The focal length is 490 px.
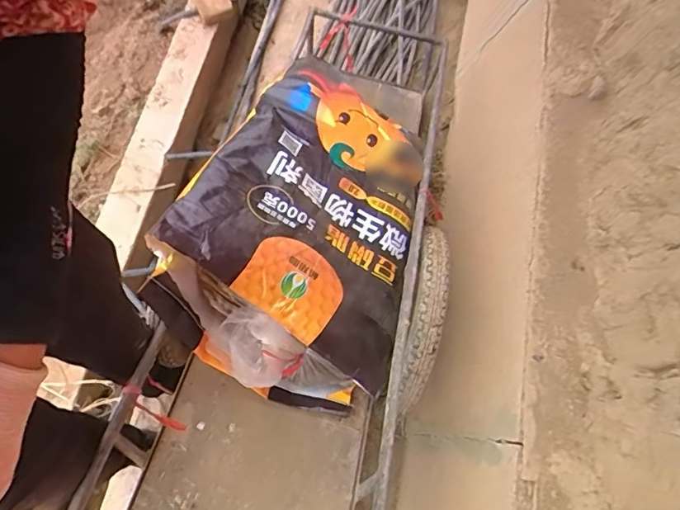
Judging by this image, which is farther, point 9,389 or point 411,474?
point 411,474

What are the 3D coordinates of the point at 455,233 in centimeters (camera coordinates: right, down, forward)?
(39.9, -7.5, 167.2)

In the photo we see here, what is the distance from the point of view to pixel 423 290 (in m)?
0.945

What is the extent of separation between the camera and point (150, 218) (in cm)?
143.7

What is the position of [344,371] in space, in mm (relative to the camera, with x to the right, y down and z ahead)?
(8, 216, 900)

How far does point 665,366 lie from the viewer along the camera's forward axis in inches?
31.39

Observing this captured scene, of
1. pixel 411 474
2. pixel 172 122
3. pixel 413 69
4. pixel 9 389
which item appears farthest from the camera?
pixel 413 69

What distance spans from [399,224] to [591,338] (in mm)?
436

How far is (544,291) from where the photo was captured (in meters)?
0.999

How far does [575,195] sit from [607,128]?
159 millimetres

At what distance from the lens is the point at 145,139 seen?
4.906 ft

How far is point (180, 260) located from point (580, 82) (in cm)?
99.7

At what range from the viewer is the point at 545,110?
1.150m

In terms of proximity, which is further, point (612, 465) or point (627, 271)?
point (627, 271)

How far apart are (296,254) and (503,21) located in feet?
3.875

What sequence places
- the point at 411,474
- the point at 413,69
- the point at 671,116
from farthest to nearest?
the point at 413,69, the point at 411,474, the point at 671,116

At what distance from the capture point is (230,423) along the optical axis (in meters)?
0.917

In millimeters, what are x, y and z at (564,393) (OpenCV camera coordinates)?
(425, 261, 918)

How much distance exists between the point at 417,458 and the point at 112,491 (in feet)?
2.406

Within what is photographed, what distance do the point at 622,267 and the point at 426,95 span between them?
0.868m

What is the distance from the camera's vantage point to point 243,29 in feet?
6.180

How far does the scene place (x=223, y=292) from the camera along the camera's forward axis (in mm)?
885

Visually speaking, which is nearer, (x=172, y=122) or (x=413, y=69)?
(x=172, y=122)
